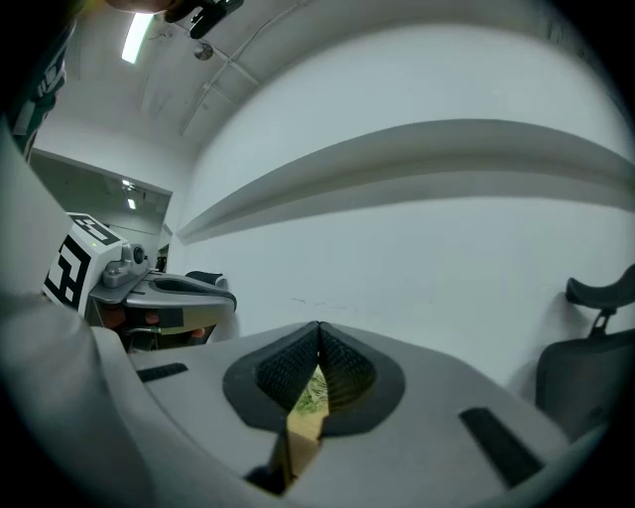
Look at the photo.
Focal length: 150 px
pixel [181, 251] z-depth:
1656 millimetres
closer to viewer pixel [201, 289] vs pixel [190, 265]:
pixel [201, 289]
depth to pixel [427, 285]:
357 millimetres
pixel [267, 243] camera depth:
696 millimetres
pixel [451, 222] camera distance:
339 millimetres
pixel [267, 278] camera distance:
669 millimetres
